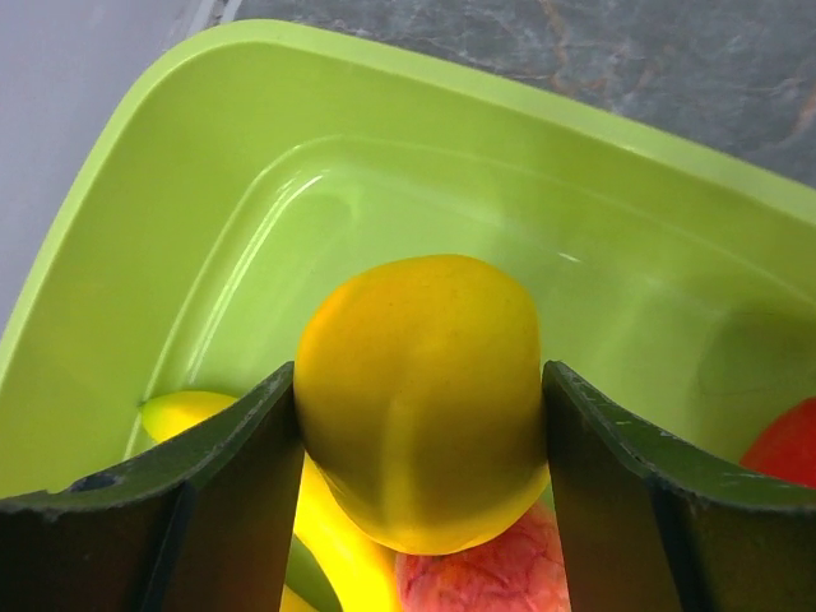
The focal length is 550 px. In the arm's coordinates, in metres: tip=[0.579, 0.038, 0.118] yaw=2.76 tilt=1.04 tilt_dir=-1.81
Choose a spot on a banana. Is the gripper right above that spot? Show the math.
Banana: pixel (353, 560)
Going straight down, the gripper lands at: (428, 376)
Error right in the picture ≈ -0.045 m
Error up in the picture ≈ -0.068 m
Picture right, in the arm's axes = (cos(yaw), sin(yaw)) = (cos(2.76), sin(2.76)) = (-0.928, 0.372)
Picture up, in the arm's axes = (-sin(yaw), cos(yaw)) = (-0.372, -0.928)
Move = error right × picture right + error up × picture up = -0.045 × (-0.928, 0.372) + (-0.068) × (-0.372, -0.928) = (0.067, 0.046) m
Target = tip + move = (0.579, 0.038) + (0.067, 0.046) = (0.646, 0.084) m
Length of the move = √(0.067² + 0.046²) = 0.081 m
Lined up (within 0.02 m)? 0.081 ≥ 0.02, so no
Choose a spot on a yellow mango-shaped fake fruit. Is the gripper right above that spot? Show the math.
Yellow mango-shaped fake fruit: pixel (417, 356)
Going straight down, the gripper lands at: (428, 376)
Error right in the picture ≈ 0.005 m
Error up in the picture ≈ 0.003 m
Picture right, in the arm's axes = (cos(yaw), sin(yaw)) = (cos(2.76), sin(2.76)) = (-0.928, 0.372)
Picture up, in the arm's axes = (-sin(yaw), cos(yaw)) = (-0.372, -0.928)
Move = error right × picture right + error up × picture up = 0.005 × (-0.928, 0.372) + 0.003 × (-0.372, -0.928) = (-0.006, -0.001) m
Target = tip + move = (0.579, 0.038) + (-0.006, -0.001) = (0.573, 0.037) m
Length of the move = √((-0.006)² + (-0.001)²) = 0.006 m
Lined up (within 0.02 m)? 0.006 < 0.02, so yes
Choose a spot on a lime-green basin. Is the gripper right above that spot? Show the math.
Lime-green basin: pixel (309, 153)
Going straight down, the gripper lands at: (428, 376)
Error right in the picture ≈ -0.074 m
Error up in the picture ≈ 0.102 m
Picture right, in the arm's axes = (cos(yaw), sin(yaw)) = (cos(2.76), sin(2.76)) = (-0.928, 0.372)
Picture up, in the arm's axes = (-sin(yaw), cos(yaw)) = (-0.372, -0.928)
Move = error right × picture right + error up × picture up = -0.074 × (-0.928, 0.372) + 0.102 × (-0.372, -0.928) = (0.031, -0.122) m
Target = tip + move = (0.579, 0.038) + (0.031, -0.122) = (0.610, -0.084) m
Length of the move = √(0.031² + (-0.122)²) = 0.126 m
Lined up (within 0.02 m)? 0.126 ≥ 0.02, so no
